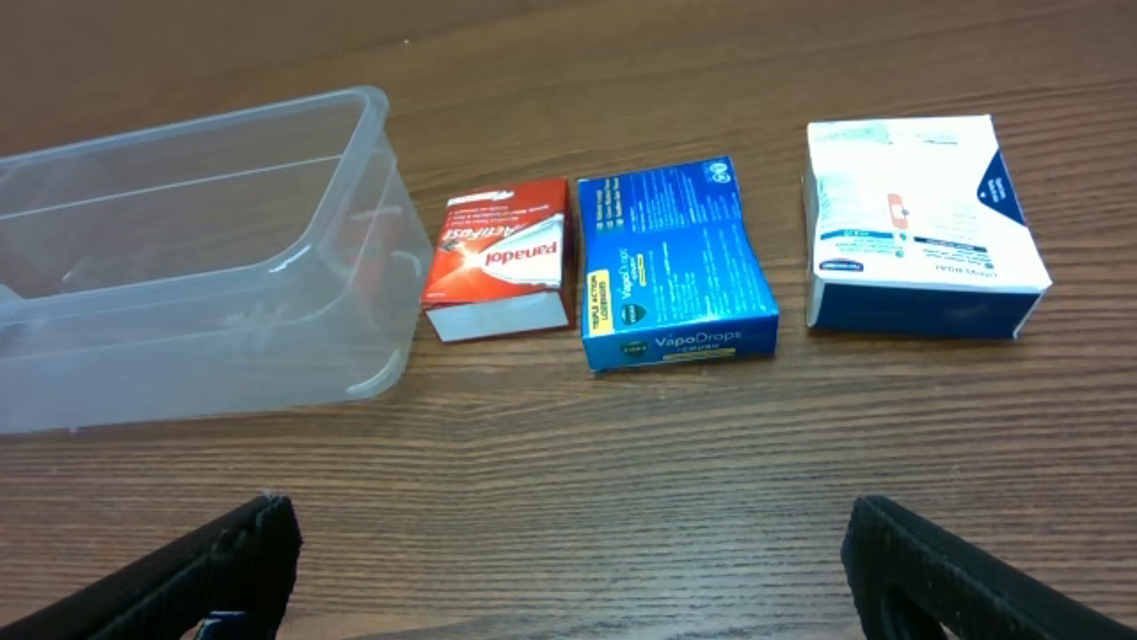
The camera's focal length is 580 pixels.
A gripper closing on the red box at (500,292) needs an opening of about 2.7 inches.
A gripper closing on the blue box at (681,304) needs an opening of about 3.0 inches.
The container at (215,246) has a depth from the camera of 14.1 inches.
